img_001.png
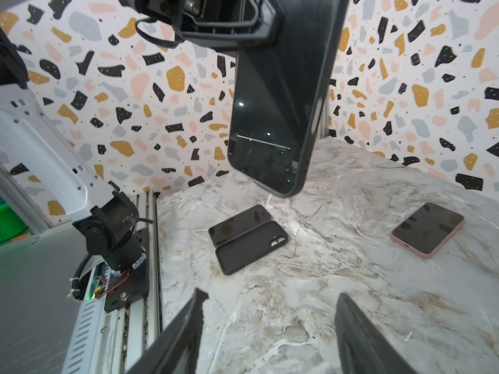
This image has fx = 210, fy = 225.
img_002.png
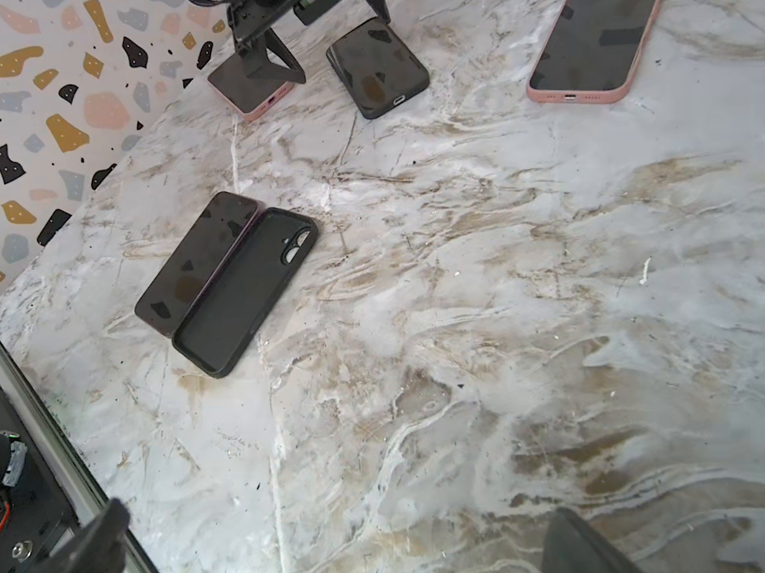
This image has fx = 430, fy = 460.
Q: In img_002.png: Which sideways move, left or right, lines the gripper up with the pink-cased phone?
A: right
